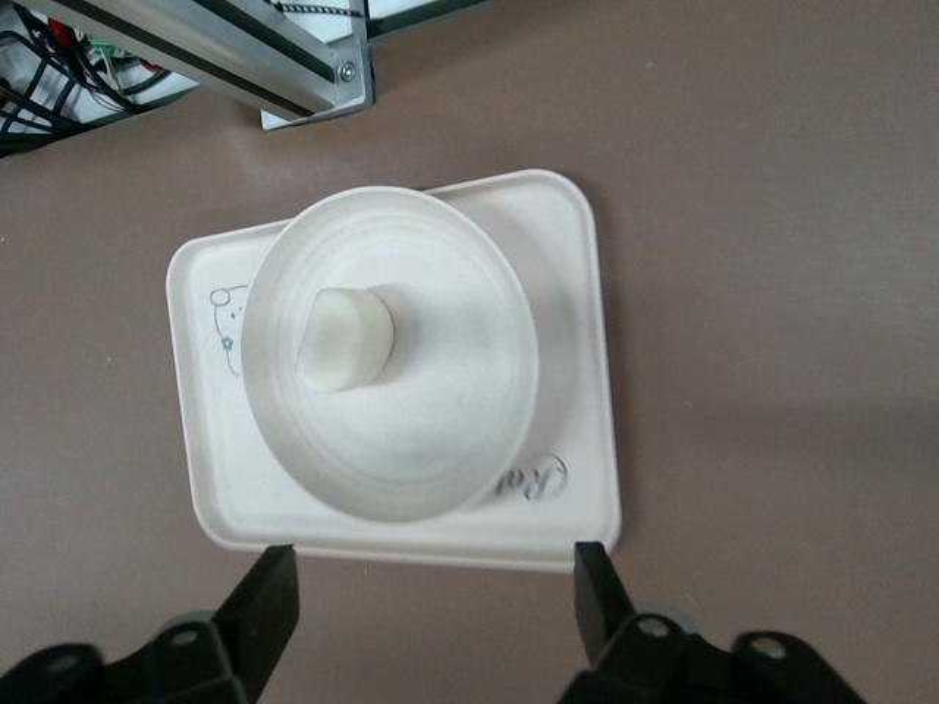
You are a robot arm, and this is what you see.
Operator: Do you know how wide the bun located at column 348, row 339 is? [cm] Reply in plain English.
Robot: The width of the bun located at column 348, row 339 is 5.3 centimeters.
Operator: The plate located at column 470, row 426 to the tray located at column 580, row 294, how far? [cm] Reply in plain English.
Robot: The real-world distance between the plate located at column 470, row 426 and the tray located at column 580, row 294 is approximately 10.1 centimeters.
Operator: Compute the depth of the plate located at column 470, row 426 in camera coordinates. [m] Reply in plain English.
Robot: The z-distance from the camera to the plate located at column 470, row 426 is 0.338 meters.
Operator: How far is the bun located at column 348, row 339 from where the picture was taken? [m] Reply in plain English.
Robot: Along the camera's viewing axis, the bun located at column 348, row 339 is 0.315 meters out.
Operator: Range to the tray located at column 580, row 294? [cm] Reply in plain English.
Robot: The depth of the tray located at column 580, row 294 is 30.7 centimeters.
